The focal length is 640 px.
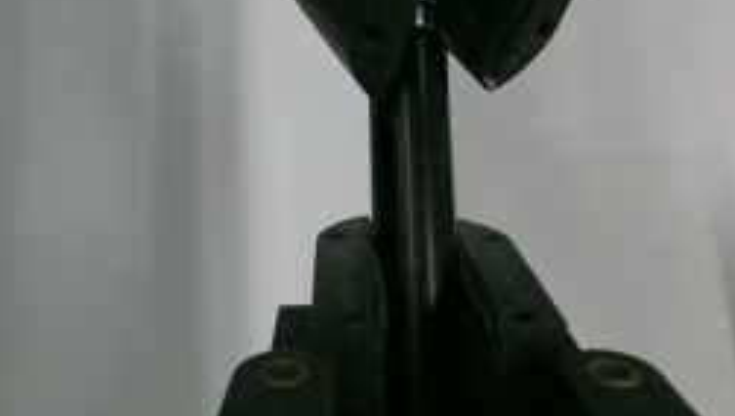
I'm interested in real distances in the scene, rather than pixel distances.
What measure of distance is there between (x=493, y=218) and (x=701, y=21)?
5.79 inches

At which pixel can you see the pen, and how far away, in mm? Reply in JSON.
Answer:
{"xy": [414, 323], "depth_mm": 81}

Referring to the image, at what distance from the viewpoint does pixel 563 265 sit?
0.217m

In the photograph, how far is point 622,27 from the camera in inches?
10.11

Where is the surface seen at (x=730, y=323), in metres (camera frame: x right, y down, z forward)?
(0.137, 0.044, 0.240)

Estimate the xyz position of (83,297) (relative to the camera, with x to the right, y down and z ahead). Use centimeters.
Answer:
(-7.1, 2.2, 15.6)

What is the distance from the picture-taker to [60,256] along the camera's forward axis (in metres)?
0.157

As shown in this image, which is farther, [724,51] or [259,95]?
[724,51]

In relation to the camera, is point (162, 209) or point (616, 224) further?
point (616, 224)

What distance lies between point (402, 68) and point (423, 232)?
0.022 meters

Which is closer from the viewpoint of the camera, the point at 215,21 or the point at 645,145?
the point at 215,21

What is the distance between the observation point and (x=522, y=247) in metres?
0.212

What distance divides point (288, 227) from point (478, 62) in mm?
104

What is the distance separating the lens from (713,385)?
0.229m

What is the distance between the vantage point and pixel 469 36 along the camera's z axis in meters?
0.089

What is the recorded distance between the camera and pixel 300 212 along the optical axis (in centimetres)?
18.5

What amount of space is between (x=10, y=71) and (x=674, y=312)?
0.227m

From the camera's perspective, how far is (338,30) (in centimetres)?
7.7
